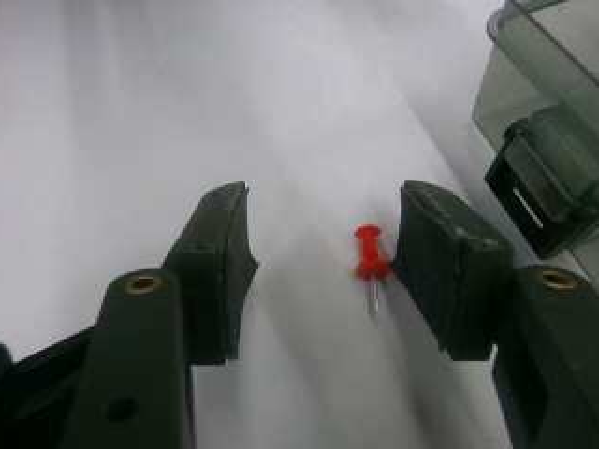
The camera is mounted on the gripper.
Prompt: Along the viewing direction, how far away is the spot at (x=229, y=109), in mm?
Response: 143 mm

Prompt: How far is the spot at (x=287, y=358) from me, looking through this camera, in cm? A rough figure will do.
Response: 10 cm

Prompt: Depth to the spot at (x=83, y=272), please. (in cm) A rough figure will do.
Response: 12 cm

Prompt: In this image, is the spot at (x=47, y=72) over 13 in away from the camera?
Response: nope

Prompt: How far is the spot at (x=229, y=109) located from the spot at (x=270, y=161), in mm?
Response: 29 mm

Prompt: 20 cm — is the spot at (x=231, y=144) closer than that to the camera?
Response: yep

